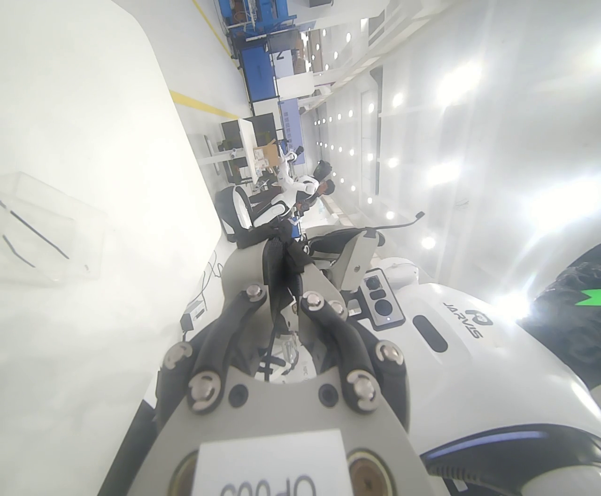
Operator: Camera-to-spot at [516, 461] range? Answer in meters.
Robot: 0.25 meters
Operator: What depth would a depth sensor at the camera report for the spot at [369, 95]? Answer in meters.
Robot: 5.39 meters
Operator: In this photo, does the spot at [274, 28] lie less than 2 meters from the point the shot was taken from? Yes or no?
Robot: no
